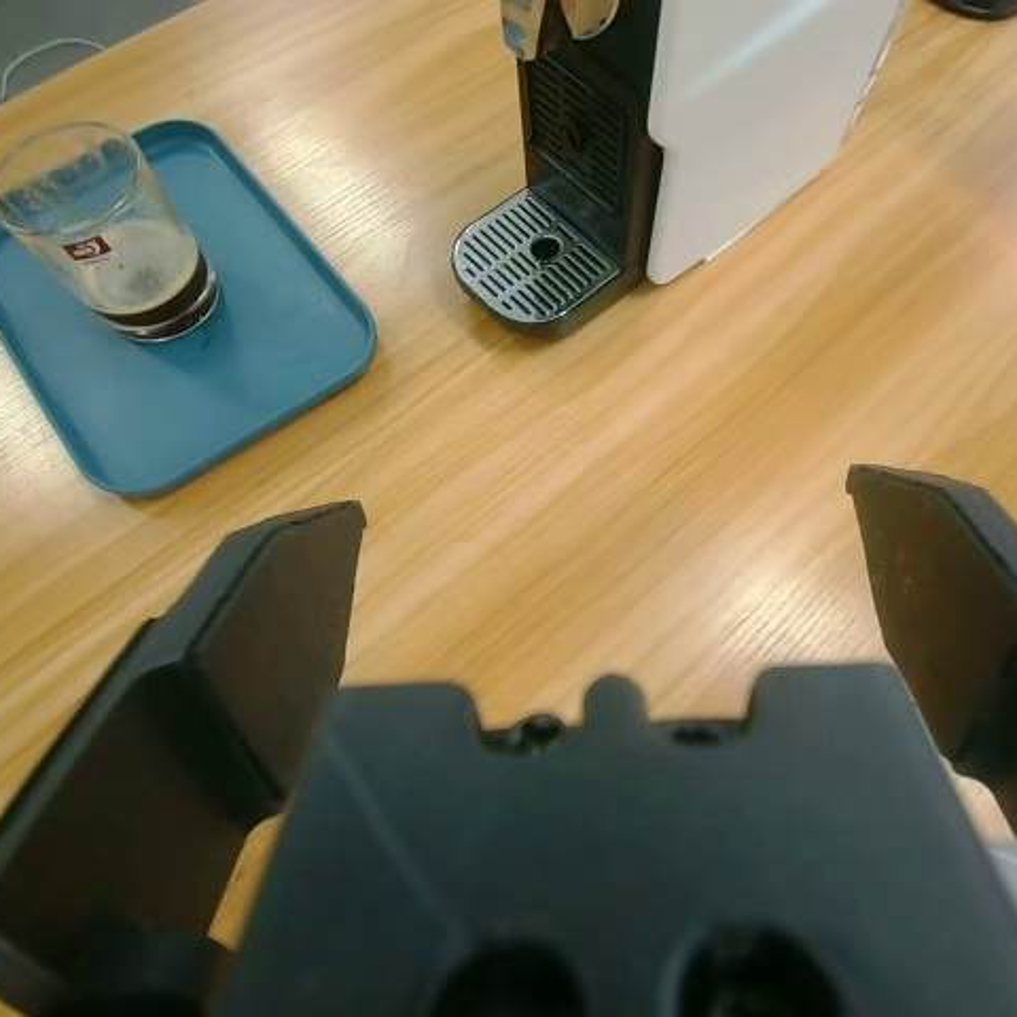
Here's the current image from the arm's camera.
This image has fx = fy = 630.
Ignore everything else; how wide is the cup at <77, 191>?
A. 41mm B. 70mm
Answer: B
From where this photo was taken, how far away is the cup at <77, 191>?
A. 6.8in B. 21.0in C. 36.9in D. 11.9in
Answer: D
